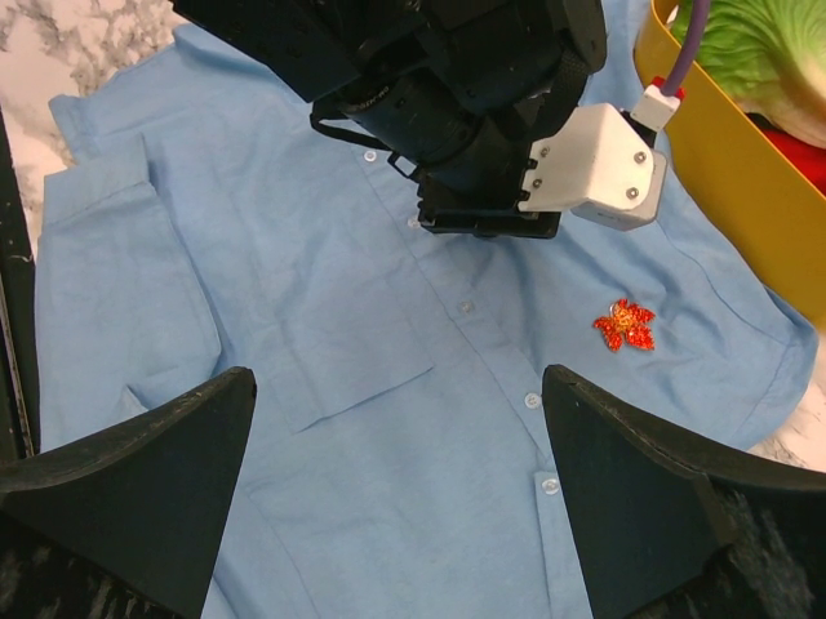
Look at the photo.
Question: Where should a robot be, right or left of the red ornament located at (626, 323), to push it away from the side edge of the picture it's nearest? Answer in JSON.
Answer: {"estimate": "right"}

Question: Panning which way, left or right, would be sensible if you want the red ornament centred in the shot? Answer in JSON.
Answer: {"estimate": "right"}

